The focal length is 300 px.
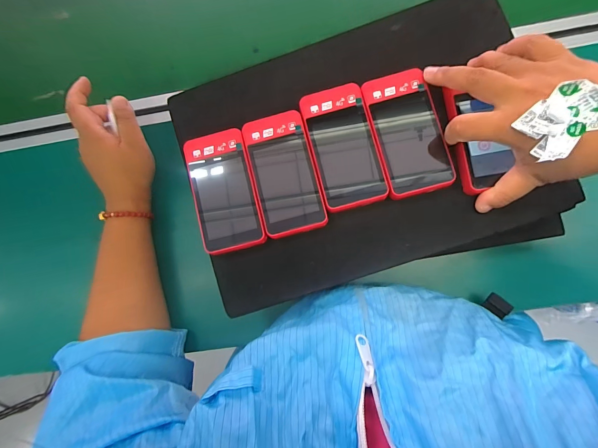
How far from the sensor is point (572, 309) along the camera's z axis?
0.484m

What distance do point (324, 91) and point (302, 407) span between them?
0.905 ft

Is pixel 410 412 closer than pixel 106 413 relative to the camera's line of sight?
Yes

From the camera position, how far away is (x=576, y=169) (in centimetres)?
22.2

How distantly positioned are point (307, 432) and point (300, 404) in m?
0.016

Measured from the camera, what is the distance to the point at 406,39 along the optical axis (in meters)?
0.322

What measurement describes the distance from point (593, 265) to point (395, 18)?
0.397 meters

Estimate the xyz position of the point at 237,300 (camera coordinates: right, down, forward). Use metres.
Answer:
(-0.062, 0.077, 0.301)

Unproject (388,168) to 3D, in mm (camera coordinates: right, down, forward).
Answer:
(86, -54, 288)

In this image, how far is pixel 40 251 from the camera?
48.0 cm

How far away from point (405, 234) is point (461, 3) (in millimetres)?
248

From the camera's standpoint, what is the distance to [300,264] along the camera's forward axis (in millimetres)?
297

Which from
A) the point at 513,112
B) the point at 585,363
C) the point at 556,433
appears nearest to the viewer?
the point at 556,433

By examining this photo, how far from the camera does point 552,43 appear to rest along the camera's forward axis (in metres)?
0.232

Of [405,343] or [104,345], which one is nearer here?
[405,343]

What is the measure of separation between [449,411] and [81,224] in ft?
2.083

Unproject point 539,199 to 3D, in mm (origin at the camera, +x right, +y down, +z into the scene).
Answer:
(226, -23, 282)

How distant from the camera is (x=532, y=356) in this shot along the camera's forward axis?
0.199 m

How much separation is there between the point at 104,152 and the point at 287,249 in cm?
22.5

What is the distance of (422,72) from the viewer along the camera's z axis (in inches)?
11.35

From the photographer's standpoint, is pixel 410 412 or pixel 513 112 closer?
pixel 410 412

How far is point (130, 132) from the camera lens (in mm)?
345

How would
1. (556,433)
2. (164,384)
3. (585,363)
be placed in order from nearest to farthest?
1. (556,433)
2. (585,363)
3. (164,384)
